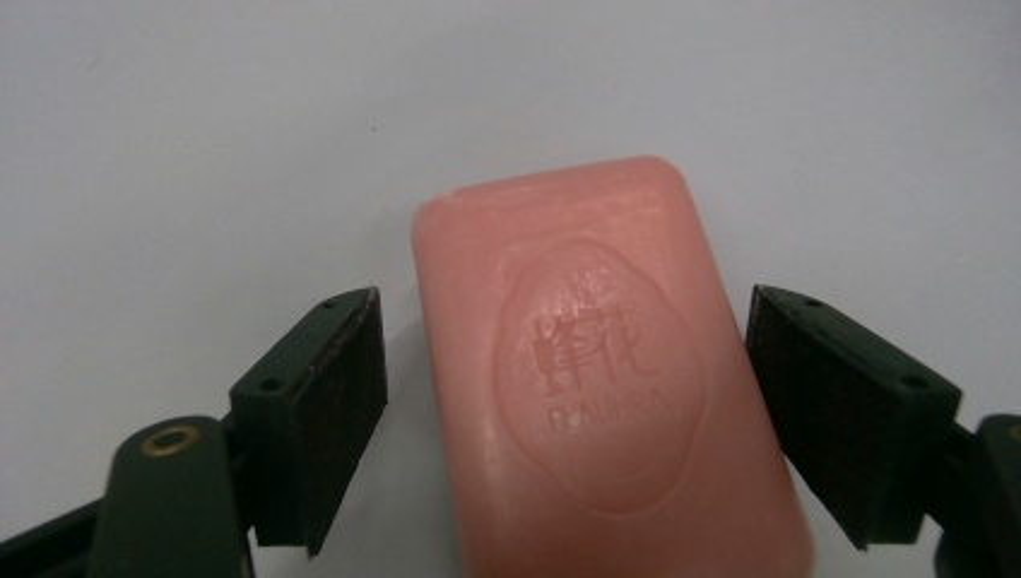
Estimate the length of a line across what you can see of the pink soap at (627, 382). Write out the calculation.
Real size ≈ 5.1 cm
Endpoints: (441, 414), (748, 362)
Size in the image = √((748 - 441)² + (414 - 362)²) = 311 px
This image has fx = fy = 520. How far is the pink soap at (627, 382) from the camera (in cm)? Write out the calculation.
Distance from the camera = focal length · real size / size in the image = 520 · 5.1 / 311 = 8.5 cm
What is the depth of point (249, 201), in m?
0.126
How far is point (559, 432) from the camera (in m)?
0.080
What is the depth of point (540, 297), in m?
0.087
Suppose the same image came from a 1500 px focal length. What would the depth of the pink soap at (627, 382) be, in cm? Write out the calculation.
Distance from the camera = focal length · real size / size in the image = 1500 · 5.1 / 311 = 24.6 cm
